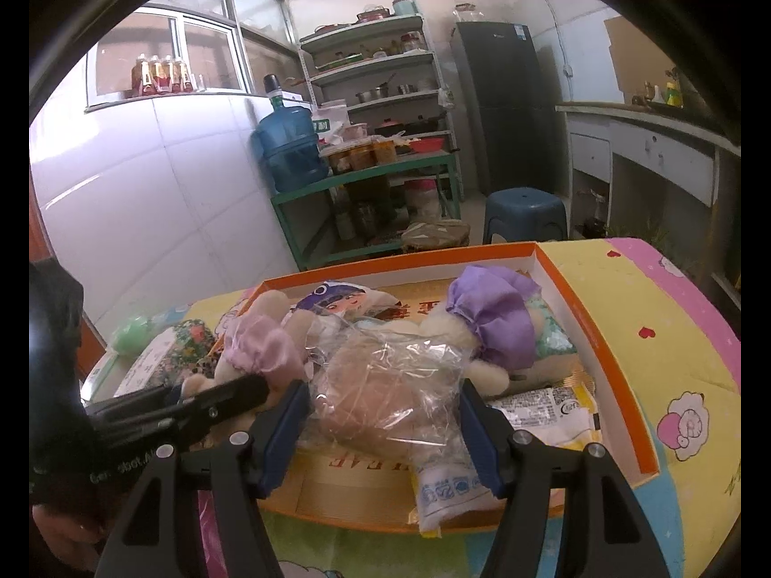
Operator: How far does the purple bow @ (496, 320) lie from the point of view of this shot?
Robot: Approximately 5 inches.
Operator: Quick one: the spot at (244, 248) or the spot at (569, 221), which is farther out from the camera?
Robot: The spot at (569, 221) is further away.
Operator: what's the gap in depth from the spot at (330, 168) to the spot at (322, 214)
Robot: 23 inches farther.
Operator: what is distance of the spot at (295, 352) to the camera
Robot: Maybe 6 inches.
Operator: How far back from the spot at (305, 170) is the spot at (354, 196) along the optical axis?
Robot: 29 inches.
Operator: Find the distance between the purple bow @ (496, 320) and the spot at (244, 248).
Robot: Just about 39 inches.
